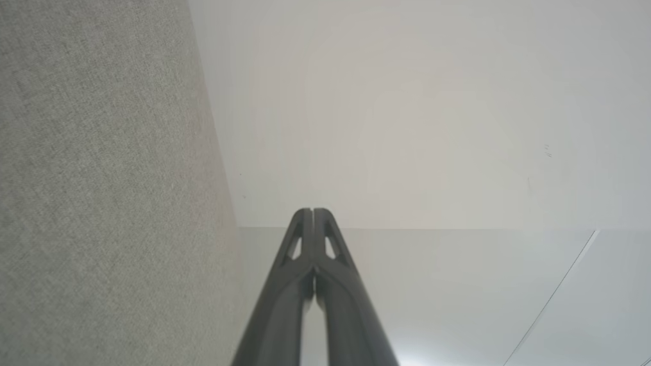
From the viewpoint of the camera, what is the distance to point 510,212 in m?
0.665

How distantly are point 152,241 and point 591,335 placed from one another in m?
1.272

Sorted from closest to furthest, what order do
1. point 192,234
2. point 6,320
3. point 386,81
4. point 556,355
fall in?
1. point 6,320
2. point 192,234
3. point 386,81
4. point 556,355

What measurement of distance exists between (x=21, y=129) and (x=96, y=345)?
0.417 ft

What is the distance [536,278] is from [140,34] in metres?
0.961

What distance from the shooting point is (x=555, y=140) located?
560 mm

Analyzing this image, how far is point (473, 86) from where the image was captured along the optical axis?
0.506 meters

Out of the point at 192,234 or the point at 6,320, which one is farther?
the point at 192,234

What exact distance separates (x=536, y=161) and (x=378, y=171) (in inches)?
11.52

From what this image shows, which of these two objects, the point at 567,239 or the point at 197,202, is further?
the point at 567,239

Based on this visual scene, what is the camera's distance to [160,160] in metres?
0.244

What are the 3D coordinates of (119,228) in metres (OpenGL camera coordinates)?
(-0.132, -0.029, -0.198)

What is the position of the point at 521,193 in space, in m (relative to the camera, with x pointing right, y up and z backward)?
(0.391, -0.020, -0.636)

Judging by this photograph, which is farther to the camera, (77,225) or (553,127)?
(553,127)

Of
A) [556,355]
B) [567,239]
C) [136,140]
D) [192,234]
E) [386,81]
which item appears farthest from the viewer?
[556,355]

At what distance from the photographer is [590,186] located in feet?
2.041

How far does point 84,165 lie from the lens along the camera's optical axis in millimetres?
168

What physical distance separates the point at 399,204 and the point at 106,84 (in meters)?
0.565

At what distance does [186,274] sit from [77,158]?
15.3cm

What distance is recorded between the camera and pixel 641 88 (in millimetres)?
492

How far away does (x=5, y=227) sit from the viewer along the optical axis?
12.6 centimetres

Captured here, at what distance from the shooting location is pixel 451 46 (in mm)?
467

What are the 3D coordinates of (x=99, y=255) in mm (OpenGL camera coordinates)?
(-133, -43, -181)
